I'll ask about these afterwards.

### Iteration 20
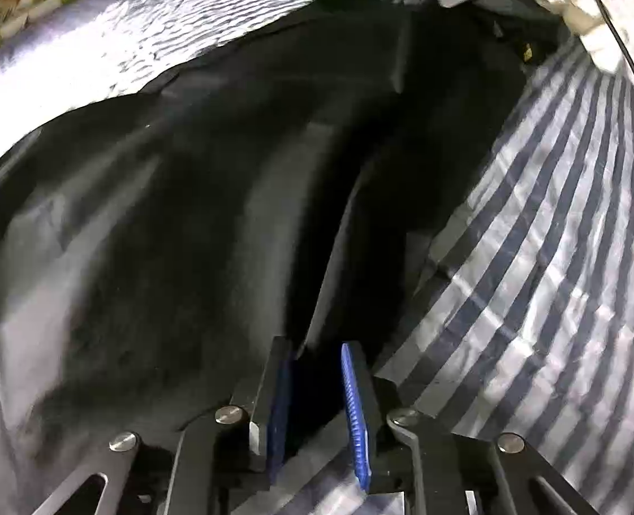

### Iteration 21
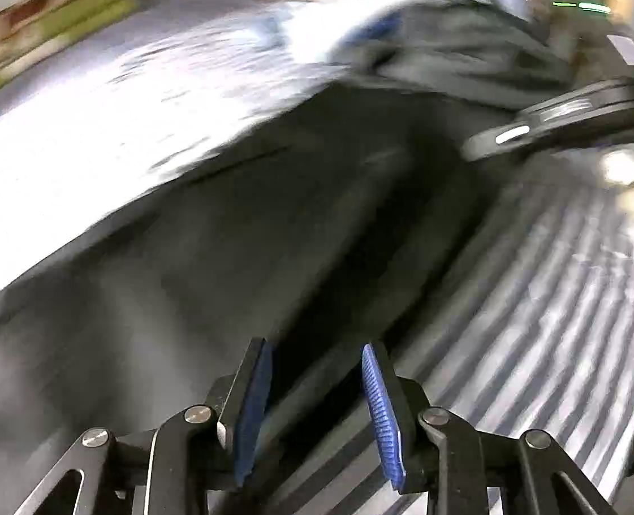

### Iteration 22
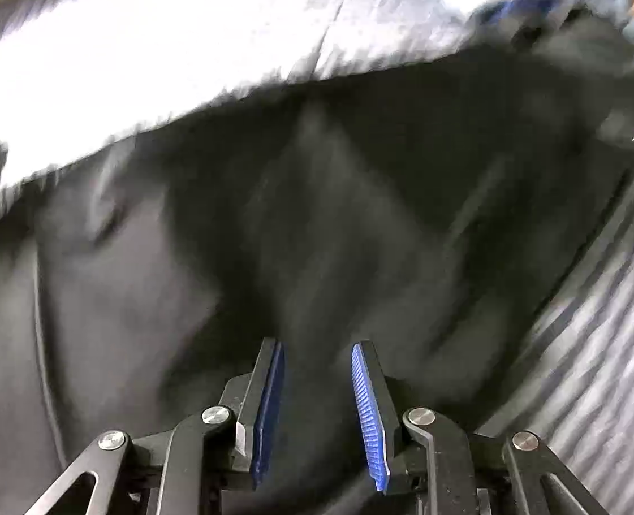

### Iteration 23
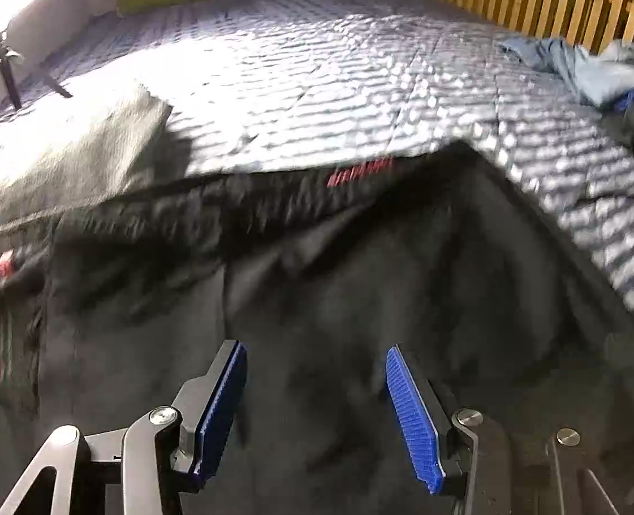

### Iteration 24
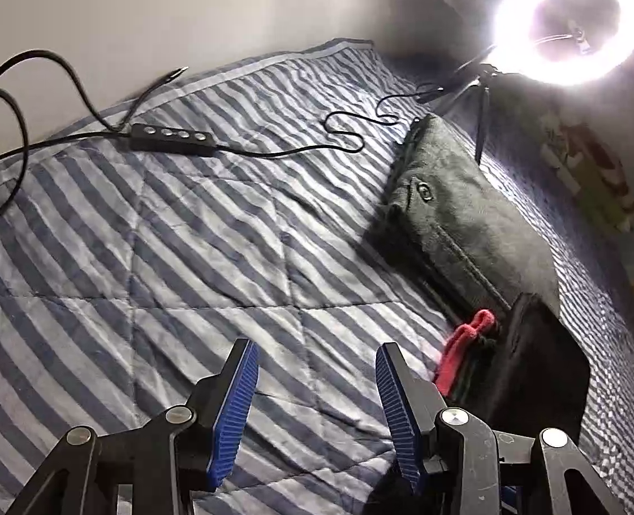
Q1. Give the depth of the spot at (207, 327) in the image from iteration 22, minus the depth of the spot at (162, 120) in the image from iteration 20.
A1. -5.4 cm

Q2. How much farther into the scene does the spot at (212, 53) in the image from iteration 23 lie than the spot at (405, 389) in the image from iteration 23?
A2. 26.8 cm

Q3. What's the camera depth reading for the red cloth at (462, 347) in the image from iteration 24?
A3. 25.4 cm

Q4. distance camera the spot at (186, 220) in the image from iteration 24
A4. 23.1 cm

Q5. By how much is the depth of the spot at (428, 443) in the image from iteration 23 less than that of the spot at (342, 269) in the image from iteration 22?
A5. 9.6 cm

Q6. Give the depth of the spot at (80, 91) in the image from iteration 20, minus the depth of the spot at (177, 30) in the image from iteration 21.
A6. -27.9 cm

